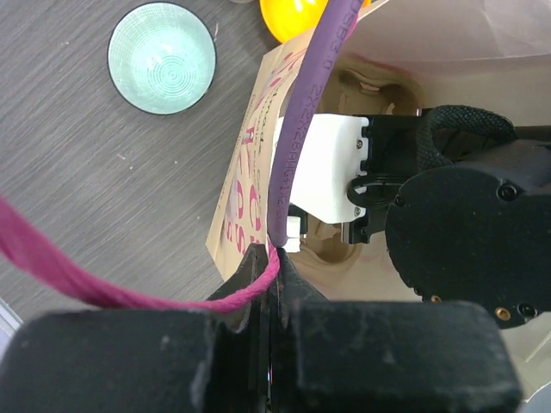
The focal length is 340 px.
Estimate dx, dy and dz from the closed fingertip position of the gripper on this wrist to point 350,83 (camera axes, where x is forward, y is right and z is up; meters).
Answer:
(0.158, 0.071, 0.132)

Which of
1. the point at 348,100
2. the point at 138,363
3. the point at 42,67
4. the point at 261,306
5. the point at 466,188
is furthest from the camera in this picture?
the point at 42,67

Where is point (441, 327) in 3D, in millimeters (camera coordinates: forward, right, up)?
(33, 16, -12)

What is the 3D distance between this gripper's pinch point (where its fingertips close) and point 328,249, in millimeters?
224

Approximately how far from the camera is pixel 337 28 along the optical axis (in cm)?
8.2

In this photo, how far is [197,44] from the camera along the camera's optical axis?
1.210 ft

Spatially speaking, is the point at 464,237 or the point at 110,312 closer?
the point at 110,312

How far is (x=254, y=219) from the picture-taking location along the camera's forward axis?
157 mm

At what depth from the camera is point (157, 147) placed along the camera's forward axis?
41.1 centimetres

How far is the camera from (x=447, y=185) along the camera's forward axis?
0.371 ft

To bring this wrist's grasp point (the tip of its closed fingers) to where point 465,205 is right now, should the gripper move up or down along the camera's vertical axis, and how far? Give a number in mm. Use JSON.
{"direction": "up", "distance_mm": 19}

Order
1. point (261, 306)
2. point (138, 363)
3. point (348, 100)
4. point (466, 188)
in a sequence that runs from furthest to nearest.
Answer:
point (348, 100) → point (466, 188) → point (261, 306) → point (138, 363)

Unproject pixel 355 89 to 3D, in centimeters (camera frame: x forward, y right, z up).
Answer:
(31.0, 7.3, 10.9)

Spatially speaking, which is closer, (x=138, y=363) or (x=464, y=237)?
(x=138, y=363)

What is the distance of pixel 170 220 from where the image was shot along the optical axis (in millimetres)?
422

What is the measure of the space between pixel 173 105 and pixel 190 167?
78 millimetres

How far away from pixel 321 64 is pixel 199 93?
29.8 centimetres

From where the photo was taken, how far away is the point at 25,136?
408 mm

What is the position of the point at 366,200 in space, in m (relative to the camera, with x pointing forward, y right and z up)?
(0.193, 0.051, 0.005)

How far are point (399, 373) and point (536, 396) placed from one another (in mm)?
588

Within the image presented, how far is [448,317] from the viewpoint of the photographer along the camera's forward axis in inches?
1.33

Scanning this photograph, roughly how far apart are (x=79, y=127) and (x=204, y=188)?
16.8 centimetres

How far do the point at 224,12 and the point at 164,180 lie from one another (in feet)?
0.691

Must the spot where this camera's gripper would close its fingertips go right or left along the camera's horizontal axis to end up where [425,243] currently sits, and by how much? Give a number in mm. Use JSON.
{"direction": "right", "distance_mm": 60}

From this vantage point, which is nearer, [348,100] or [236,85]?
[348,100]

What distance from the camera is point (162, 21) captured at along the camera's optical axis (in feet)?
1.165
